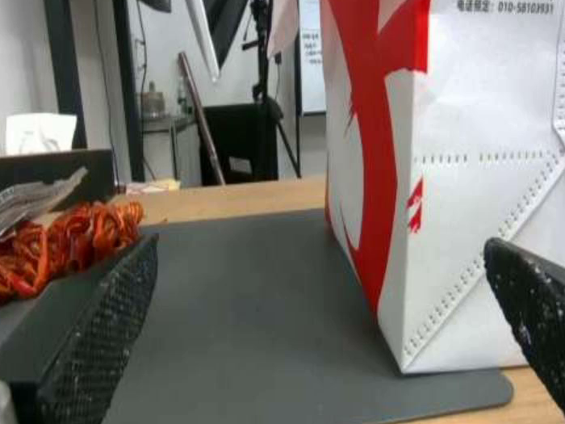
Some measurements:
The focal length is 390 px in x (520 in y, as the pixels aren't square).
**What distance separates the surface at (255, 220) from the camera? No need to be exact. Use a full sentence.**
The z-distance from the camera to the surface at (255, 220) is 22 inches.

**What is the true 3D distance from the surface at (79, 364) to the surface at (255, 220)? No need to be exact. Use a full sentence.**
The real-world distance between the surface at (79, 364) and the surface at (255, 220) is approximately 19 inches.

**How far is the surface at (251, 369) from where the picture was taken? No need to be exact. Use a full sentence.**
In this image, the depth of the surface at (251, 369) is roughly 10 inches.

